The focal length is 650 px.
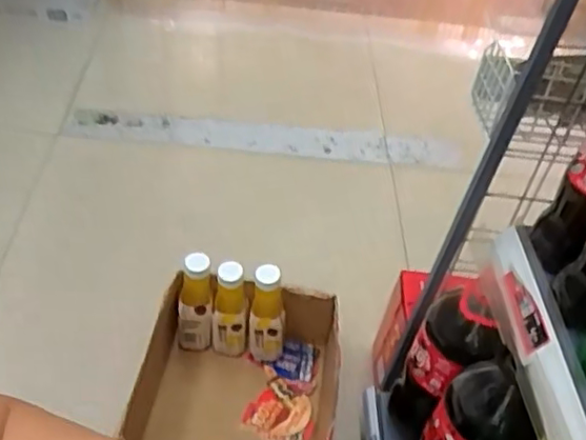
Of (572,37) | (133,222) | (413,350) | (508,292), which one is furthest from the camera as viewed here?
(133,222)

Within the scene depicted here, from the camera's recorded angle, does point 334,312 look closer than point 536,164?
No

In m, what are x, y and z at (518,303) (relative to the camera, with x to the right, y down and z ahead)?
(0.234, 0.087, 0.683)

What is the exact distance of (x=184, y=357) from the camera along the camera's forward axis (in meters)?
1.067

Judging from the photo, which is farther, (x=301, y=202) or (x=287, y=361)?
(x=301, y=202)

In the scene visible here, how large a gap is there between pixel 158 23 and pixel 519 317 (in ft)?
5.007

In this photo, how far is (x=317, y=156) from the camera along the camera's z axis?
152.7cm

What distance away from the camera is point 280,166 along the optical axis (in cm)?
143.1

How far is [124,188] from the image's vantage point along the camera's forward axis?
4.481ft

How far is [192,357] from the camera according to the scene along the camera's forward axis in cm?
109.4

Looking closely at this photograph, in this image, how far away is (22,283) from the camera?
131.6cm

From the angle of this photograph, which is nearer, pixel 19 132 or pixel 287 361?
pixel 287 361

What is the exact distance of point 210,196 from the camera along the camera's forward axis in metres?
1.345

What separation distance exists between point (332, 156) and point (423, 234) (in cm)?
33.4

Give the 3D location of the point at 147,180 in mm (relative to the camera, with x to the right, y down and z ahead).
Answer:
(-310, -84, 1370)

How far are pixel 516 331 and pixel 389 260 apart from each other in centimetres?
60.3

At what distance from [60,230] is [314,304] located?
0.625m

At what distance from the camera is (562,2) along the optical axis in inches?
22.98

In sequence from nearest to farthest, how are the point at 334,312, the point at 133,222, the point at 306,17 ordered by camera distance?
the point at 334,312, the point at 133,222, the point at 306,17

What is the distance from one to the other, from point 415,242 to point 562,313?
2.115 ft

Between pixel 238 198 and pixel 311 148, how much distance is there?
28.5cm

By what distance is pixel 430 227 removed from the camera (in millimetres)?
1299

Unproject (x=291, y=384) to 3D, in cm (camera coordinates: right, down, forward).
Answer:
(-0.2, 27.4, 107.9)
